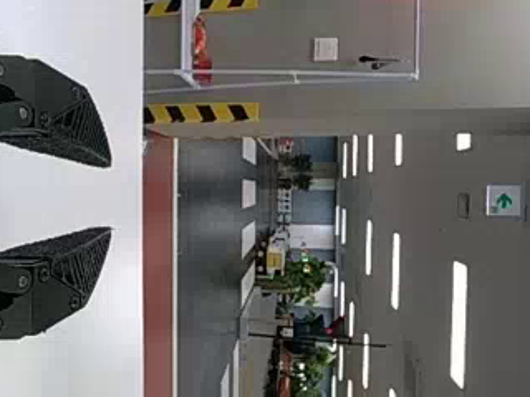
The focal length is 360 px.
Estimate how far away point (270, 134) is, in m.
2.622
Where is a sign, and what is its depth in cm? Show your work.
Location: (505, 194)
Edge pixels: (505, 186), (505, 215)
Span in pixels = 215 - 186 = 29 px
Actual span ≈ 21.8 cm
Depth = focal length * actual span / span in pixels = 360 * 21.8 / 29 = 270.6 cm
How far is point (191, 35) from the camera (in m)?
1.792
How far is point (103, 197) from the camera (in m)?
0.428
